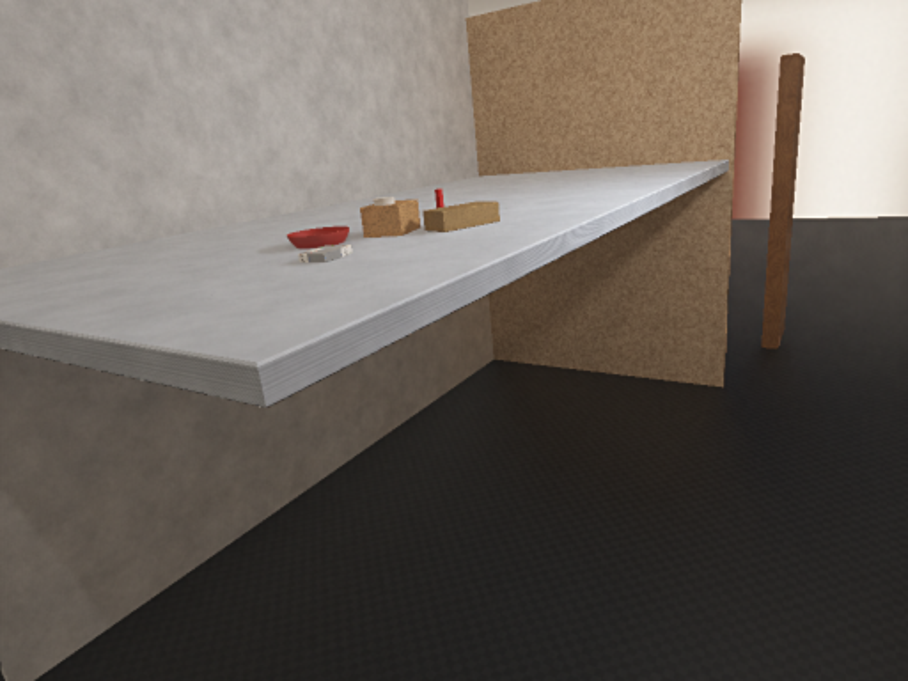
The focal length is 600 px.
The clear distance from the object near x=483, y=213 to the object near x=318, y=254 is 149 mm.
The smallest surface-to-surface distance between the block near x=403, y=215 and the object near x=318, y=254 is 115 mm.
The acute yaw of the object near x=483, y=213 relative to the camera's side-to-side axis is 36°.
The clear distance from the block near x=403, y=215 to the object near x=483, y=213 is 19 mm.
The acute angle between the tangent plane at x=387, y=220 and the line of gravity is 0°.
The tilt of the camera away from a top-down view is 72°.
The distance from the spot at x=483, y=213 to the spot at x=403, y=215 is 112 mm.
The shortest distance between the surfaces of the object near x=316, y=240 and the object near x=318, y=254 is 55 mm.
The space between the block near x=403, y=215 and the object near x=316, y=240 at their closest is 18 mm.
